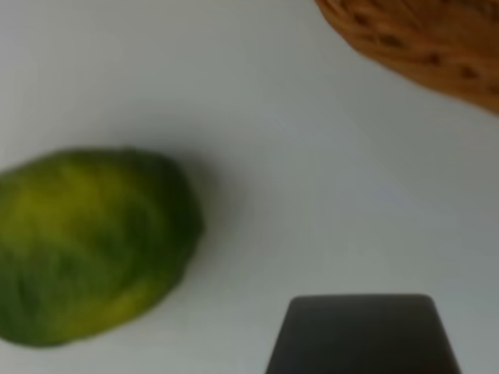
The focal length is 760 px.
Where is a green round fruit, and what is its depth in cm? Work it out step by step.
Pixel: (75, 246)
Edge pixels: (44, 155), (109, 328)
Apparent size = sqrt((109 - 44)^2 + (328 - 155)^2) = 185 px
Physical size ≈ 6.0 cm
Distance from the camera = focal length * physical size / apparent size = 760 * 6.0 / 185 = 24.6 cm
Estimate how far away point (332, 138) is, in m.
0.289
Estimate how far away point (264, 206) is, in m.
0.292
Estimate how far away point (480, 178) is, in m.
0.292
